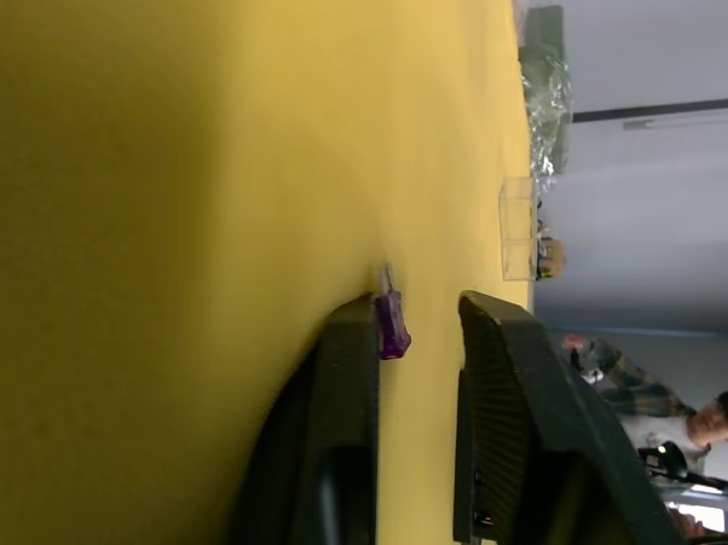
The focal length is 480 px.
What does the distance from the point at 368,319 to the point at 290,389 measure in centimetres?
1.8

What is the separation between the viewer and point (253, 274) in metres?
0.07

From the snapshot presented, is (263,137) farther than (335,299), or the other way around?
(335,299)

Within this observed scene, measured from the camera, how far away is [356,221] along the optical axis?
0.10m

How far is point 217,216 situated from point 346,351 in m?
0.03

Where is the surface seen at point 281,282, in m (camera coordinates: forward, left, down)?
(0.073, 0.013, 0.001)

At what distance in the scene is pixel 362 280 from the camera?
99mm

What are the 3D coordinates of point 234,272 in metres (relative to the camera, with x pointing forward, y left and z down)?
(0.063, 0.017, 0.000)

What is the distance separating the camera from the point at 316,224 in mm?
82

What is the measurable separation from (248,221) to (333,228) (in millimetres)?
24

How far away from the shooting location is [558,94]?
59.5cm

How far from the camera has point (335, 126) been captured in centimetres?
8.8

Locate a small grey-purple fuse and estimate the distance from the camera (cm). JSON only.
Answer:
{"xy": [392, 323], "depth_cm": 9.2}

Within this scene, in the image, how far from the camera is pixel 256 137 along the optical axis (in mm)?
67

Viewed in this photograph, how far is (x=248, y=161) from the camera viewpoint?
0.07m

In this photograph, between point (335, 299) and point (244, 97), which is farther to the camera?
point (335, 299)

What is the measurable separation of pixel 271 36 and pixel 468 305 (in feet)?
0.20

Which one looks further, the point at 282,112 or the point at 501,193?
the point at 501,193

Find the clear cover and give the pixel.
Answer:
(518,227)
